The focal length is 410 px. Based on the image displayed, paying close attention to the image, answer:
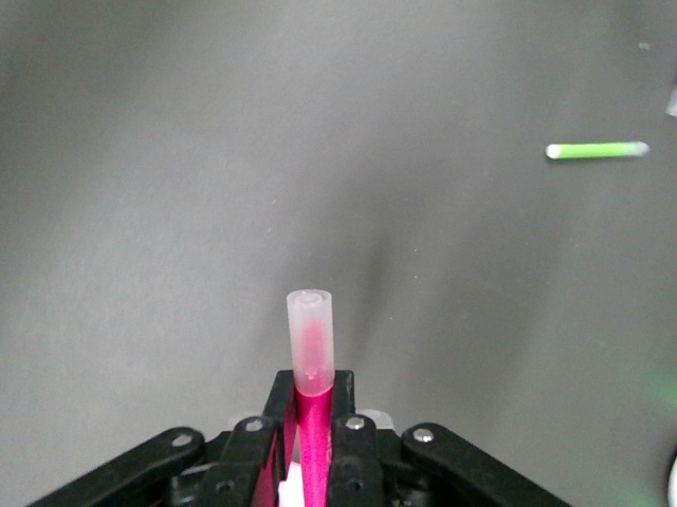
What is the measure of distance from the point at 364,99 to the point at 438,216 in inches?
5.51

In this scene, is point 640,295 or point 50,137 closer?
point 50,137

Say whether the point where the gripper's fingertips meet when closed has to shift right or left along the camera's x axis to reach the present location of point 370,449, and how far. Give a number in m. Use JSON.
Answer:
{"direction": "right", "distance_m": 0.018}

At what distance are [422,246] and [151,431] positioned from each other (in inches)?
12.28

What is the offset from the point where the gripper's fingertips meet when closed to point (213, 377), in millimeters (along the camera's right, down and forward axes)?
(-109, 49, 216)

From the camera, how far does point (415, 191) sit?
0.422m

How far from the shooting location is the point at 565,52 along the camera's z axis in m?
0.461

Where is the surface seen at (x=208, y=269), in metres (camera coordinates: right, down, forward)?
(-0.122, 0.011, 0.377)

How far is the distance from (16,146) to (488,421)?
524mm

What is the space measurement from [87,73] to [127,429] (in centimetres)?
31.5

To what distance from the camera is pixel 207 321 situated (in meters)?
0.378

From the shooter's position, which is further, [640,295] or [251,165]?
[640,295]

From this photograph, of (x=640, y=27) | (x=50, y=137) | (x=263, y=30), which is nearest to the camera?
(x=50, y=137)

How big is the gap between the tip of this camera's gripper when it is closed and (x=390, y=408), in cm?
28.0

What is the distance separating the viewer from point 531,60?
451 millimetres

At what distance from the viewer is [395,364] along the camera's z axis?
0.421 m

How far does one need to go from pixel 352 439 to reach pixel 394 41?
16.10 inches

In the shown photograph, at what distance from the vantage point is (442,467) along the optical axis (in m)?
0.097

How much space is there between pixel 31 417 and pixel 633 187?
667mm

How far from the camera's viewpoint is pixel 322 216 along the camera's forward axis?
40.1 centimetres

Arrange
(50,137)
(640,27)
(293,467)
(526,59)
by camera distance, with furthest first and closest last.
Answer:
(640,27) > (526,59) > (50,137) > (293,467)

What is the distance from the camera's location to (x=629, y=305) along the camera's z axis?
49.0 cm

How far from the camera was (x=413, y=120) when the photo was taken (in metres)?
0.421

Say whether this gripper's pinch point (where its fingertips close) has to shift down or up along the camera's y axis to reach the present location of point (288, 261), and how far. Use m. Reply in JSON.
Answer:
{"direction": "up", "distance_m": 0.059}

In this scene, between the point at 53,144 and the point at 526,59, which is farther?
the point at 526,59

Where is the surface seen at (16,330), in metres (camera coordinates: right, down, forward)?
(-0.274, 0.061, 0.342)

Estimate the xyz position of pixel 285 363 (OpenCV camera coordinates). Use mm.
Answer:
(-55, 102, 395)
